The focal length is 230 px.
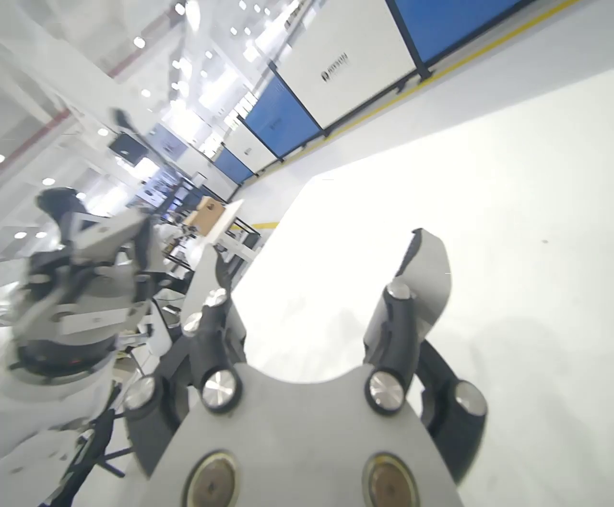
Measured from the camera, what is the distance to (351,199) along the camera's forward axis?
450 millimetres

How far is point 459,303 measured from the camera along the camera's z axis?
0.688 ft

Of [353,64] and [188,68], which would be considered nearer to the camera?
[353,64]

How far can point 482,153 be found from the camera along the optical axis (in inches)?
11.39

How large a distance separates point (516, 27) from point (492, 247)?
2198mm

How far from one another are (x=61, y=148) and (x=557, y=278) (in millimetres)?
6485

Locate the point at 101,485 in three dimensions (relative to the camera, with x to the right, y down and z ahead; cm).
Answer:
(-190.4, 220.9, 187.6)

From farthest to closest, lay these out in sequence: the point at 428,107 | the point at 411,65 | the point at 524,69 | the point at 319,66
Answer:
the point at 319,66
the point at 411,65
the point at 428,107
the point at 524,69

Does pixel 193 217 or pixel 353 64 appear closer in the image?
pixel 193 217

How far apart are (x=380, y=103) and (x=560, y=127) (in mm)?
2514

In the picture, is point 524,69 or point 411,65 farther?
point 411,65

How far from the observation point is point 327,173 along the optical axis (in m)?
0.63

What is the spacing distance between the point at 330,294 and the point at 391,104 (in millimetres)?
2375

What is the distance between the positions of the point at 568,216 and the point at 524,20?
2.19m

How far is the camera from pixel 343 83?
7.459 feet

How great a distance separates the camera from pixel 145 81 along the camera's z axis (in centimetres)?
420.0

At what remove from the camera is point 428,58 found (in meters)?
1.79

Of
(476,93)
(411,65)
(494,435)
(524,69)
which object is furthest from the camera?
(411,65)

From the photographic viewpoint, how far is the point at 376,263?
309 mm

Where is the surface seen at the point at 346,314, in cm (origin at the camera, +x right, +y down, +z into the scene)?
(4.9, 9.8, 29.4)

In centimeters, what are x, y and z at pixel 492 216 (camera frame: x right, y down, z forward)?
(19.4, -2.6, 23.4)

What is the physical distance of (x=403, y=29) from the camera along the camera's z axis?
66.97 inches

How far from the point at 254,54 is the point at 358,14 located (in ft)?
13.30
